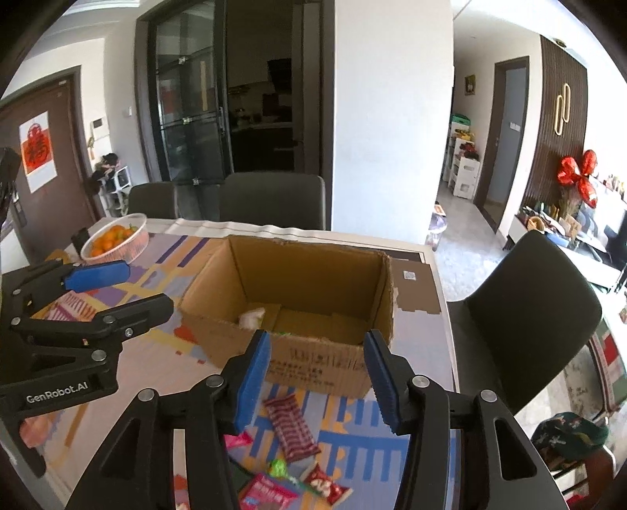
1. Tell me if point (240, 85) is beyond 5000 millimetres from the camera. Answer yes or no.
No
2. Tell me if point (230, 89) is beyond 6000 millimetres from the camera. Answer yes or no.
No
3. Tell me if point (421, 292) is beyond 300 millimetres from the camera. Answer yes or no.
Yes
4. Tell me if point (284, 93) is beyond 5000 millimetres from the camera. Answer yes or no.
No
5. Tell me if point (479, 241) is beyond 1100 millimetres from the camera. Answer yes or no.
Yes
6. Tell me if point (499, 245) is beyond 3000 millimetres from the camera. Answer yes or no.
No
